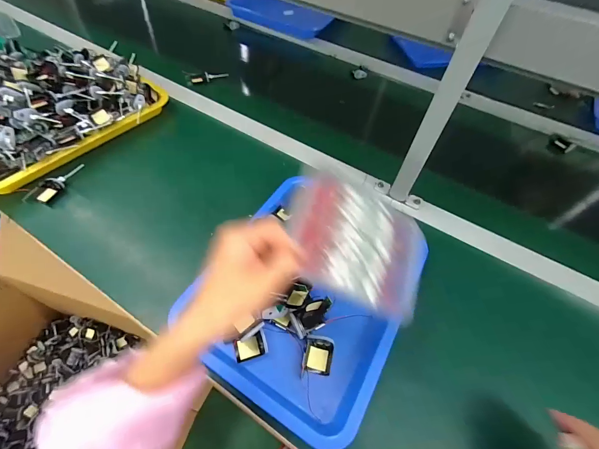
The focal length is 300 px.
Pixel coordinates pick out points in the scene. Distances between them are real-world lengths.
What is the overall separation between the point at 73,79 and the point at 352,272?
0.630m

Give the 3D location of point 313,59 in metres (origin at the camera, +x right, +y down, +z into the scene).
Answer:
(0.042, -0.502, 0.895)

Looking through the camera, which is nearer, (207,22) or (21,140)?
(21,140)

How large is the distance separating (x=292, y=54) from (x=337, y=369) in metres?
0.900

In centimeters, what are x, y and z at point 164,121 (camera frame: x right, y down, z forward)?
(-28.2, -21.5, 61.2)

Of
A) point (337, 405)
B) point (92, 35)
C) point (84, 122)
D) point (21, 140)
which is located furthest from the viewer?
point (92, 35)

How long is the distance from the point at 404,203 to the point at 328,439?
0.393 m

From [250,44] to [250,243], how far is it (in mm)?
935

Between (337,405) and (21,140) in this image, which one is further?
(21,140)

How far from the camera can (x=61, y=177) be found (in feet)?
1.666

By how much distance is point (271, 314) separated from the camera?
397mm

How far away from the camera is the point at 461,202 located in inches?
24.76

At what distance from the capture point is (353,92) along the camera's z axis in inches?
33.19

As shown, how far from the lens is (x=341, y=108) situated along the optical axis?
0.879 metres

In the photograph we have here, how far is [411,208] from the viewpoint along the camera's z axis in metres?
0.554

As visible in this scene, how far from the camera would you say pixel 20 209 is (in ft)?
1.550

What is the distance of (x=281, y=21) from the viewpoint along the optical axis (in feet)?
2.911

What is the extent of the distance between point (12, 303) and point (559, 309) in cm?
128.3

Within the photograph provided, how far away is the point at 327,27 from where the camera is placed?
0.868 meters

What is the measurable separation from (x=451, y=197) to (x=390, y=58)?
447 mm

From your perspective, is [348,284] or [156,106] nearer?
[348,284]

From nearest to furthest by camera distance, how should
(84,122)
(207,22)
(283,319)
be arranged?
(283,319)
(84,122)
(207,22)

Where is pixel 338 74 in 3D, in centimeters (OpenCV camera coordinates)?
(11.4, -43.5, 85.5)
